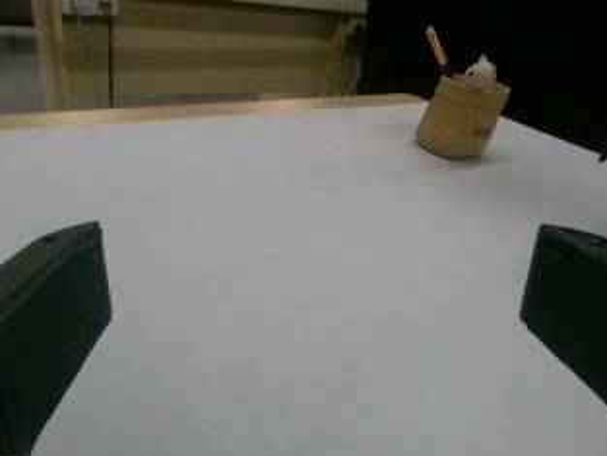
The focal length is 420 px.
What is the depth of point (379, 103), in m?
0.69
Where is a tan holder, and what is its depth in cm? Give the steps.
Pixel: (454, 130)
Edge pixels: (443, 155), (473, 90)
Size in pixels = √((473 - 443)² + (155 - 90)²) = 72 px
Actual size ≈ 7.1 cm
Depth = focal length · actual size / size in pixels = 420 · 7.1 / 72 = 41.4 cm
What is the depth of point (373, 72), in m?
1.53
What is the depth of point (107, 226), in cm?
26.9
